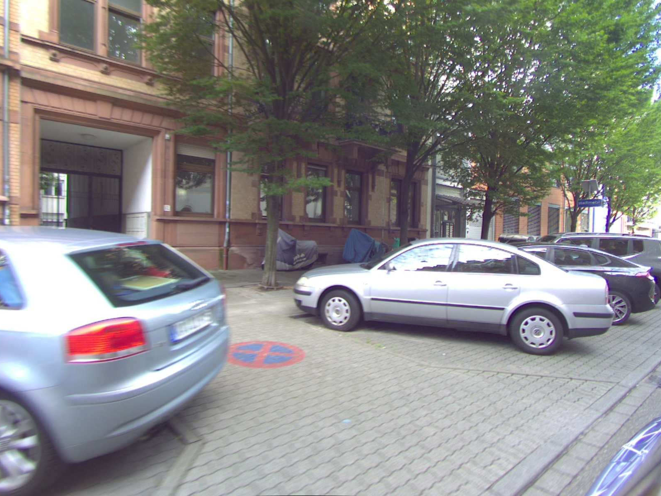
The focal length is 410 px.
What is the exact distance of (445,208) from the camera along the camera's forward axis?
21606 mm

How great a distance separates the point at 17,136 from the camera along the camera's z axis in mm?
8787

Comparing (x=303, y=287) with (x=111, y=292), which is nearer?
(x=111, y=292)

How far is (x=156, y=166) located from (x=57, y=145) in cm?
441

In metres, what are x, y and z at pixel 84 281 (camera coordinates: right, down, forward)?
(-1.38, 0.18, 2.24)

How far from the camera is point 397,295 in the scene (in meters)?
6.06

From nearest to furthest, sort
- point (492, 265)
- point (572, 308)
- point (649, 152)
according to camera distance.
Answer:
point (572, 308) → point (492, 265) → point (649, 152)

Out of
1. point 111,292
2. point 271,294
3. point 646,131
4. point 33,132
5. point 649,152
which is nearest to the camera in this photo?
point 111,292

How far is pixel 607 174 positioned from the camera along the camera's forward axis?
23.2m

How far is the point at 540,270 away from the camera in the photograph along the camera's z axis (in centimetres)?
560

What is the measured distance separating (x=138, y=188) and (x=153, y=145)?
1.78 m

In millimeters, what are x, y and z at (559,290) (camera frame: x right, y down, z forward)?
(3012, 540, 5587)

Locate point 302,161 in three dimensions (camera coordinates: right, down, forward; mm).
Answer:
(-989, -2911, 14309)

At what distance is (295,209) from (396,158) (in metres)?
6.02

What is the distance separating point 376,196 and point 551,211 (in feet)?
64.1

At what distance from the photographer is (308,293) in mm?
6434

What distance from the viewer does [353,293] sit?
6593 millimetres

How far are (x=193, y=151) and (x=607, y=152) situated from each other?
20.0 m

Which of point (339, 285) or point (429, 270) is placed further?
point (339, 285)

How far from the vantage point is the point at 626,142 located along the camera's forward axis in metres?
19.9

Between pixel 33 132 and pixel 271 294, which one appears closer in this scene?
pixel 271 294

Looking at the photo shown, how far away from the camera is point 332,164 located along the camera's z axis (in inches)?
606

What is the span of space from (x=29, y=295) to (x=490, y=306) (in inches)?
205
